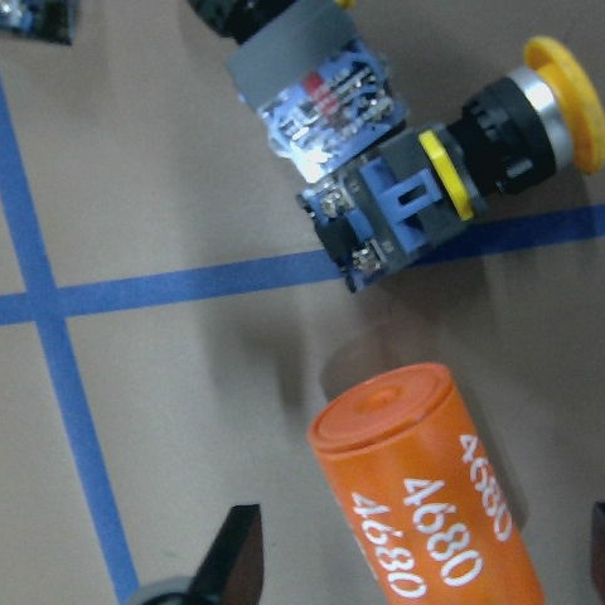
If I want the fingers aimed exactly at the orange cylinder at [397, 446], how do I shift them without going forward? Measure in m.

Left 0.009 m, up 0.023 m.

